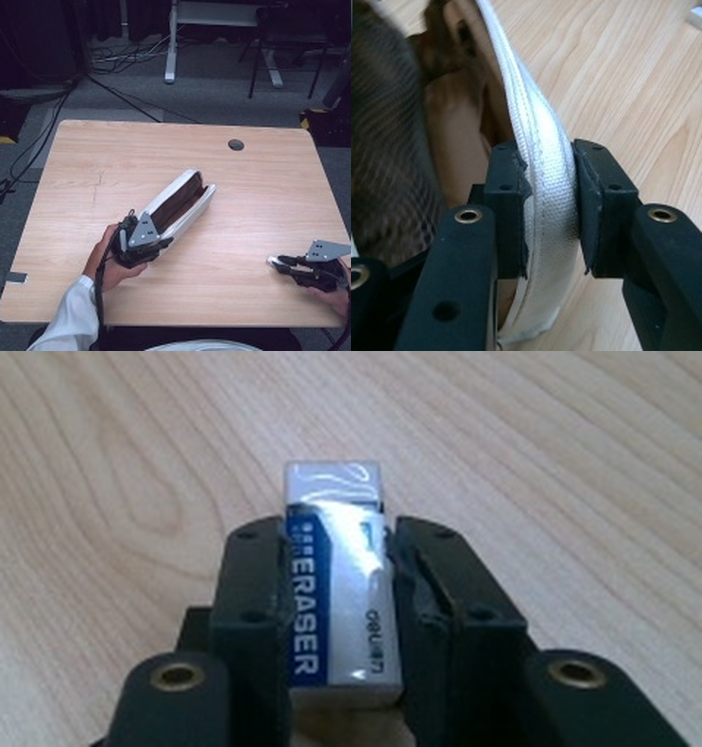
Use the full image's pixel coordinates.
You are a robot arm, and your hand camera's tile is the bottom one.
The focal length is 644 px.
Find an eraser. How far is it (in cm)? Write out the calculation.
Pixel: (340, 594)
Edges: (340, 463), (345, 706)
Size in pixels = √((345 − 340)² + (706 − 463)²) = 243 px
Actual size ≈ 3.5 cm
Depth = focal length × actual size ÷ size in pixels = 644 × 3.5 ÷ 243 = 9.3 cm
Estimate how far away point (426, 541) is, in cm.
8.5
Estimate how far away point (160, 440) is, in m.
0.136
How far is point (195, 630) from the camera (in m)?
0.080
